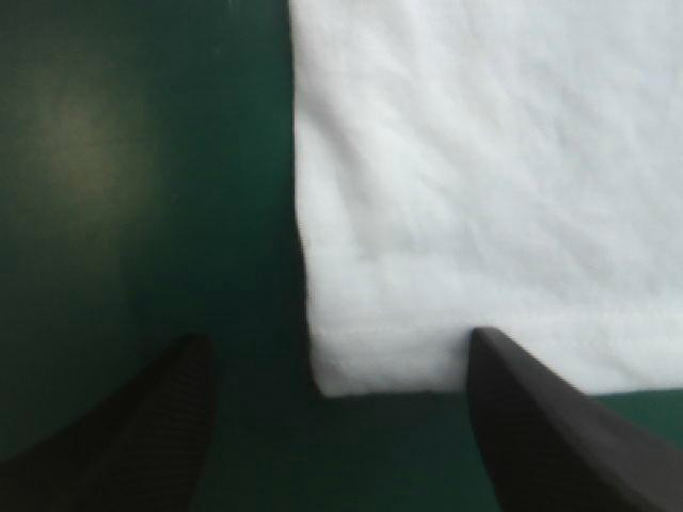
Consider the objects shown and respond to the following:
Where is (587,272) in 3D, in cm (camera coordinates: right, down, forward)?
(5.6, 1.0, 12.0)

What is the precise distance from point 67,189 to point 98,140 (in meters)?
0.013

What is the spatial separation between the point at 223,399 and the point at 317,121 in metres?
0.069

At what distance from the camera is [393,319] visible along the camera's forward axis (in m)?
0.120

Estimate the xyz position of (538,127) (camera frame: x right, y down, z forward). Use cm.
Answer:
(4.2, -2.1, 11.0)

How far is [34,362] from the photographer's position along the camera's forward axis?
12.2 cm

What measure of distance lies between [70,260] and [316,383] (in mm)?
61

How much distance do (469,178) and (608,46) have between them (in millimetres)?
37

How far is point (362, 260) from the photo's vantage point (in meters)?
0.116

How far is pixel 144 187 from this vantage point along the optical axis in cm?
11.1

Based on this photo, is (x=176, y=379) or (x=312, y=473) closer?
(x=176, y=379)

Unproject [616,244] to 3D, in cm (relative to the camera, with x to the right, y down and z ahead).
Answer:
(6.2, 0.3, 11.8)

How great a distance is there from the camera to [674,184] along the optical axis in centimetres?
11.5

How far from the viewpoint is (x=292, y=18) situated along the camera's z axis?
102 millimetres

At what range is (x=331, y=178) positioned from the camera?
0.364ft

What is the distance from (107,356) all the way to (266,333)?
3.7 centimetres

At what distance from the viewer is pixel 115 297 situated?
0.118 metres

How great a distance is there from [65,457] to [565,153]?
0.344 feet

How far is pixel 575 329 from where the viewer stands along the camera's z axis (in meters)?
0.123
